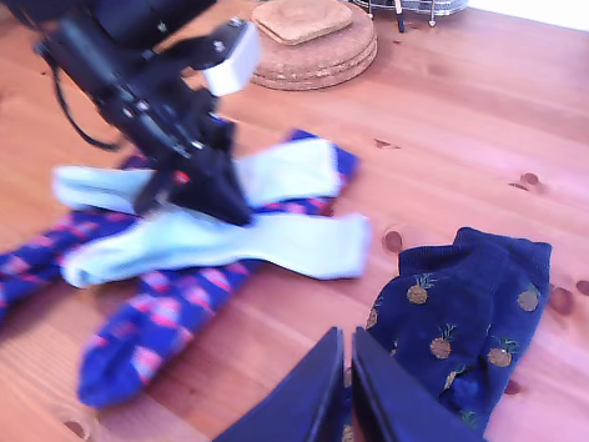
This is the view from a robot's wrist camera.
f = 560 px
the surface at (268, 64) depth (from camera)	64.4 cm.
the surface at (201, 101) distance to camera	44.8 cm.
pineapple-print navy socks (x, y)	(459, 316)
